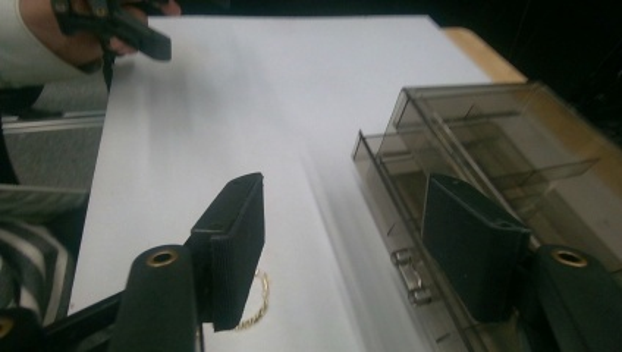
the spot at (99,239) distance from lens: 236 millimetres
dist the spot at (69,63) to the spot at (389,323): 359 millimetres
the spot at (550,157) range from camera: 253 millimetres
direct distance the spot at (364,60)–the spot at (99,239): 386 millimetres
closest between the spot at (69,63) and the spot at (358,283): the spot at (358,283)
